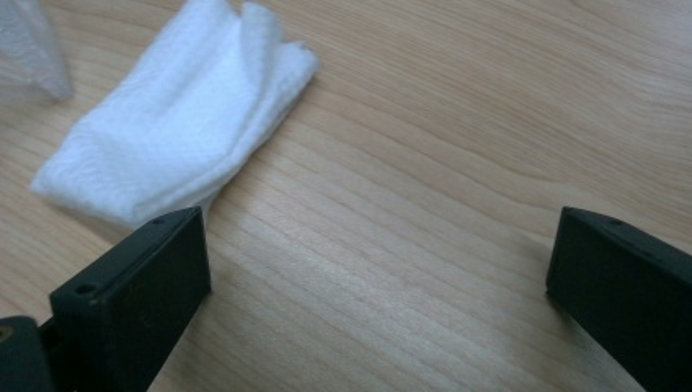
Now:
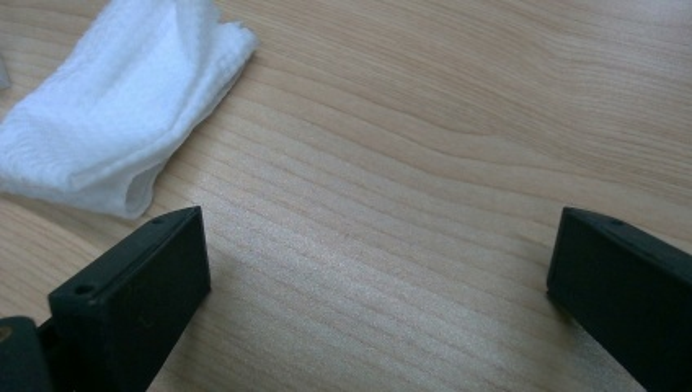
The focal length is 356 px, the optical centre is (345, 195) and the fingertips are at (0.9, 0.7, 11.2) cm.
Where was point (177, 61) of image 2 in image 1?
[238, 81]
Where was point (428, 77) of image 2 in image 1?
[495, 113]
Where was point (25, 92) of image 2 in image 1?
[88, 104]
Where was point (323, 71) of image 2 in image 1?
[385, 98]
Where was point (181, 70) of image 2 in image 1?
[242, 92]
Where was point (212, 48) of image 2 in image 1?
[275, 70]
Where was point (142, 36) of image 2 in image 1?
[205, 54]
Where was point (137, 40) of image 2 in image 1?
[200, 57]
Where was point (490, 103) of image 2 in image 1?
[562, 146]
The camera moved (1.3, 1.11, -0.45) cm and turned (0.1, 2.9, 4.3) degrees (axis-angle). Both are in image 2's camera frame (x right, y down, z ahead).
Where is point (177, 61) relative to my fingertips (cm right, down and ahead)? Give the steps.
Match in image 1: (238, 81)
Lens distortion: small
Without the rotation = (238, 81) rotated by (-0.1, -2.9, -4.3) degrees = (210, 89)
Disparity in x = 210 - 177 = 33 px
Pixels from centre = 210 - 345 = -135 px
Depth = (focal length * move right - pixels from centre * move ahead) / disparity = (356 * 1.3 - (-135) * (-0.45)) / 33 = (462.8 - 60.75) / 33 = 402.05 / 33 = 12.2 cm
Right of the camera = (x - centre x) * depth / focal length = (177 - 345) * 12.2 / 356 = -5.8 cm
Down from the camera = (y - centre y) * depth / focal length = (61 - 195) * 12.2 / 356 = -4.6 cm
Offset = (right, down, depth) - fingertips = (-5.8, -4.6, 12.2) - (0.9, 0.7, 11.2) = (-6.7, -5.3, 1.0) cm
If I closed now, would that point be between the fingertips? no
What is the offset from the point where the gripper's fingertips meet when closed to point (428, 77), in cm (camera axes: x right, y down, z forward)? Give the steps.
Match in image 1: (495, 113)
Lens distortion: small
Without the rotation = (495, 113) rotated by (-0.1, -2.9, -4.3) degrees = (468, 105)
Disparity in x = 468 - 428 = 40 px
Pixels from centre = 468 - 345 = 123 px
Depth = (focal length * move right - pixels from centre * move ahead) / disparity = (356 * 1.3 - 123 * (-0.45)) / 40 = (462.8 - (-55.35)) / 40 = 518.15 / 40 = 13.0 cm
Right of the camera = (x - centre x) * depth / focal length = (428 - 345) * 13.0 / 356 = 3.0 cm
Down from the camera = (y - centre y) * depth / focal length = (77 - 195) * 13.0 / 356 = -4.3 cm
Offset = (right, down, depth) - fingertips = (3.0, -4.3, 13.0) - (0.9, 0.7, 11.2) = (2.1, -5.0, 1.8) cm
If I closed now, would that point be between the fingertips? no
